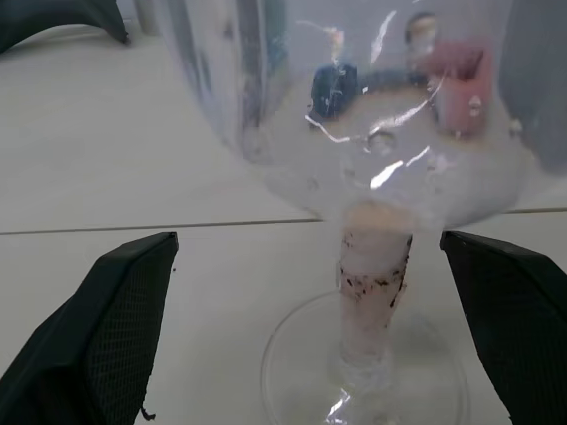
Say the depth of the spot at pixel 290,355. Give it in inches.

5.6in

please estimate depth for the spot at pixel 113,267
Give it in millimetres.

71mm

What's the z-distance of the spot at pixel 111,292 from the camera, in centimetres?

6.5cm

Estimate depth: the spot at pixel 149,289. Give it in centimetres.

7.9cm

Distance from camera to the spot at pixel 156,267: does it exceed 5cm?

yes

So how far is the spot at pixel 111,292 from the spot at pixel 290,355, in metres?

0.093m

